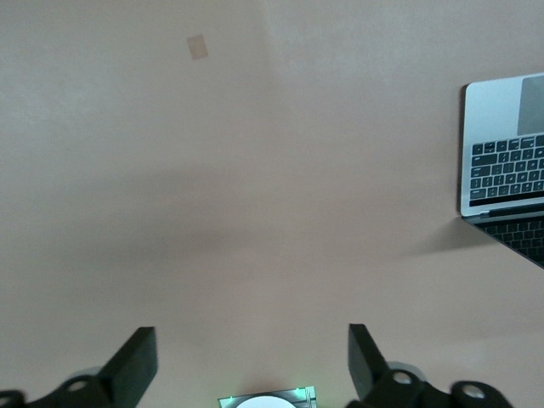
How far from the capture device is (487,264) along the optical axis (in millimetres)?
576

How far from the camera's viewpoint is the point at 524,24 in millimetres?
460

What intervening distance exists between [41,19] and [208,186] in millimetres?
315

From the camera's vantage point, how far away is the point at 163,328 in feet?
1.96

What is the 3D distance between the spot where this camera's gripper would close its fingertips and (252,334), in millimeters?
475

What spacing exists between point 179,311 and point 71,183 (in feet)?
0.91

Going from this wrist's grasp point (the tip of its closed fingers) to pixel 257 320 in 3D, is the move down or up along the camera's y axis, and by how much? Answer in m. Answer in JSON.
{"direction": "down", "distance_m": 0.141}

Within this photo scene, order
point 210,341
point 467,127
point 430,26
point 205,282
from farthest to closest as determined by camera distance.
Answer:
point 210,341
point 205,282
point 467,127
point 430,26

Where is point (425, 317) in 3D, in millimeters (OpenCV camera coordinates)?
(279, 203, 606)

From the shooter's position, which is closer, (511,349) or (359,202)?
(359,202)

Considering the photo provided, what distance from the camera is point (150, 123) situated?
0.49 meters

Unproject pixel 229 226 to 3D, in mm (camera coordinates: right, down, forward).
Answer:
(-73, 31, 540)

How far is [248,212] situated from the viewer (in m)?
0.53

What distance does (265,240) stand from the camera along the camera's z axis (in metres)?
0.55

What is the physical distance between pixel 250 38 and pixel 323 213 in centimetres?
28.2

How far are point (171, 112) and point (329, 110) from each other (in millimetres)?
233

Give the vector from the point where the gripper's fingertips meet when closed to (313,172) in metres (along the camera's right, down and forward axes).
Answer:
(0.071, -0.118, 0.352)

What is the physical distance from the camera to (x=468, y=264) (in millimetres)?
575

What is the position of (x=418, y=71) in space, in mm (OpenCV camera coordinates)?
(209, -198, 475)

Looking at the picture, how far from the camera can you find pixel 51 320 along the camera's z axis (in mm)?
585

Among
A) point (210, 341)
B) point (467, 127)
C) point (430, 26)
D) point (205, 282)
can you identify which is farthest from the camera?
point (210, 341)

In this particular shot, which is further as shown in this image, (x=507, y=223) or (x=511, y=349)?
(x=511, y=349)

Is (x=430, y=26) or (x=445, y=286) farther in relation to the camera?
(x=445, y=286)

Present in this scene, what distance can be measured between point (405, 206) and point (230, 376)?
457 mm

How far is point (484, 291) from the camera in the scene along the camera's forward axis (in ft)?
1.95

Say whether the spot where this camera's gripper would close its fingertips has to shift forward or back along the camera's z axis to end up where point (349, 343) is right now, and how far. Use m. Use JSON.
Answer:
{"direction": "back", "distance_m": 0.019}

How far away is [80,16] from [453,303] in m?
0.75
